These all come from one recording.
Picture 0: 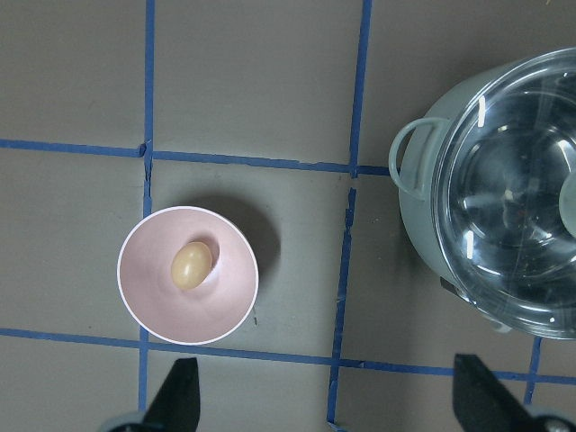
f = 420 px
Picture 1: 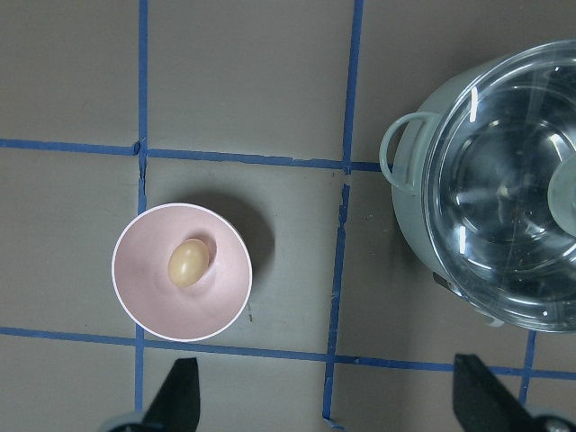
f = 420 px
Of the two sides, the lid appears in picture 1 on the right.
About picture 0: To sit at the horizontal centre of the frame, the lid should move left.
